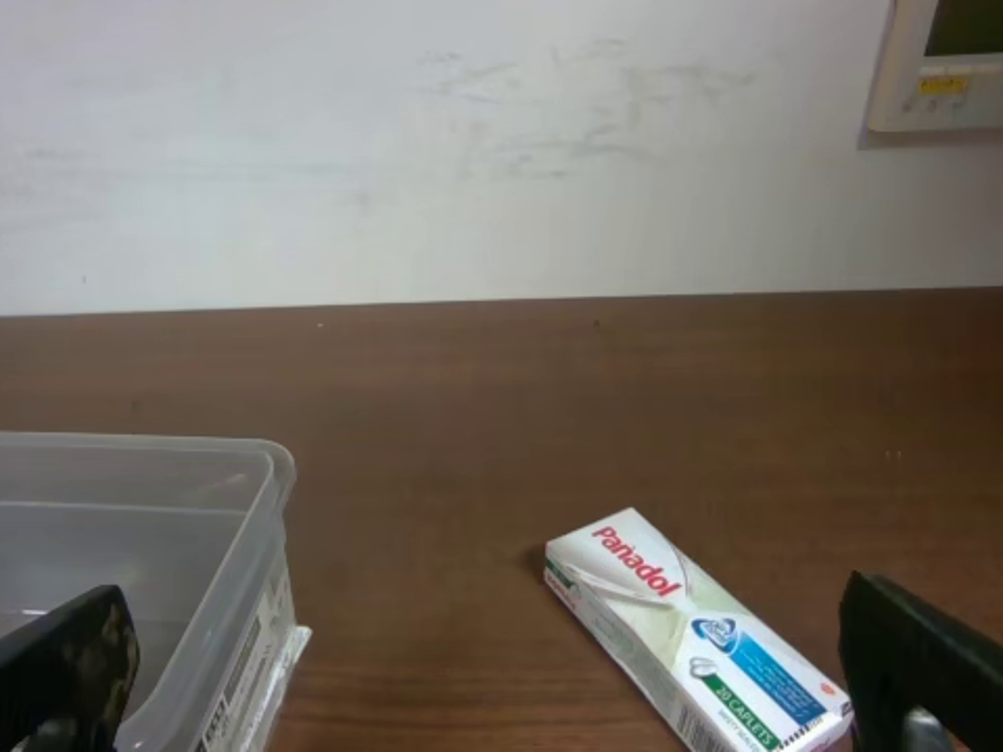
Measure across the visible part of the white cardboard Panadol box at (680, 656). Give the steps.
Physical size ≈ 5.2 cm
Edge pixels: (645, 697), (732, 597)
Apparent size = √((732 − 645)² + (697 − 597)²) = 133 px
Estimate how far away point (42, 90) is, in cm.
54.2
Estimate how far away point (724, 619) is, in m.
0.264
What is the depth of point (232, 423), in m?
0.461
